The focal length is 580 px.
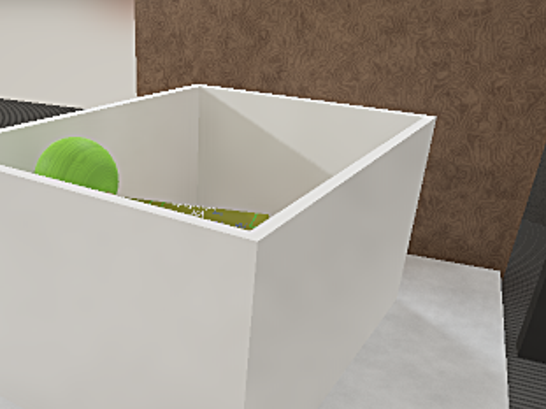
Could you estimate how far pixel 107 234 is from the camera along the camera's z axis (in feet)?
1.176

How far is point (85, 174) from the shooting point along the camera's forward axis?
1.492 ft

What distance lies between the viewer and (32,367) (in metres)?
0.443

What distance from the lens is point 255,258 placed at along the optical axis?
1.026 feet

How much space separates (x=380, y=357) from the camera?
602mm

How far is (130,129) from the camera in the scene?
25.46 inches

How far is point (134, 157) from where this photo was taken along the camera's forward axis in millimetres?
662

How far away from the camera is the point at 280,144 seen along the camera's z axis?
28.69 inches

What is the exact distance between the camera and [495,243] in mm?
852
